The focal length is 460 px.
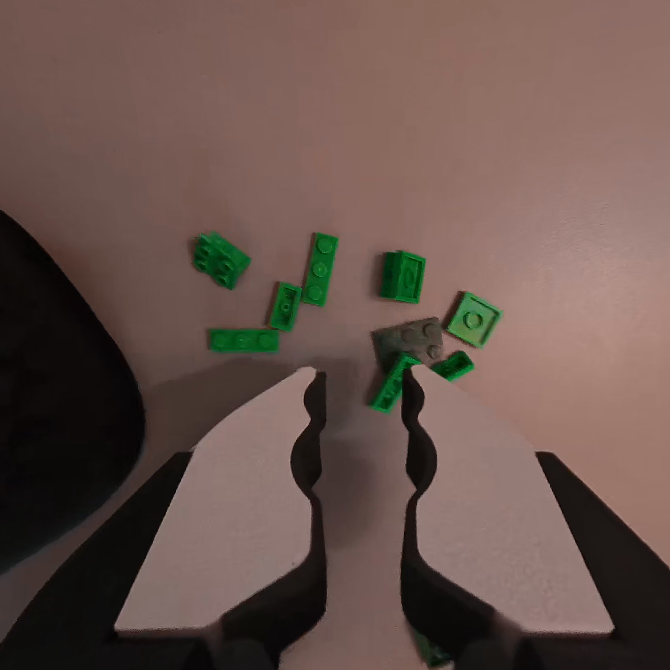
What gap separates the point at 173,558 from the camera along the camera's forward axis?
0.228 feet

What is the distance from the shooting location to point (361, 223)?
17.0cm

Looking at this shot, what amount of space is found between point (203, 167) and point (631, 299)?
0.532 ft

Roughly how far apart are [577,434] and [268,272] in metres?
0.135

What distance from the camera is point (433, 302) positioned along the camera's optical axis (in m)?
0.172

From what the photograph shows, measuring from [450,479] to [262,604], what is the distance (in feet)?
0.133

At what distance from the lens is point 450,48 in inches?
6.54

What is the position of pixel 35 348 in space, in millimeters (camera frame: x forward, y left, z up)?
(155, 94, -6)

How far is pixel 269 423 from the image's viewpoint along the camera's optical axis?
102mm

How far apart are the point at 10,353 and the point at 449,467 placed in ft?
0.472

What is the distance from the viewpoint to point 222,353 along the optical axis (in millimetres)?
173

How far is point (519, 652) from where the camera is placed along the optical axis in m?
0.055

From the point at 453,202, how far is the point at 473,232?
0.042 feet

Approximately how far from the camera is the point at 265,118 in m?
0.168

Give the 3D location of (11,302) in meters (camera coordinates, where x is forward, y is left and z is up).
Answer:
(0.155, 0.100, 0.008)

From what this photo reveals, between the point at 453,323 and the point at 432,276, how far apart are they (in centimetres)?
1.9

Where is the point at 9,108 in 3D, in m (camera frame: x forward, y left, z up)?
(0.168, 0.102, 0.070)

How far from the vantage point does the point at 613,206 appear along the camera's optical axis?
0.555ft
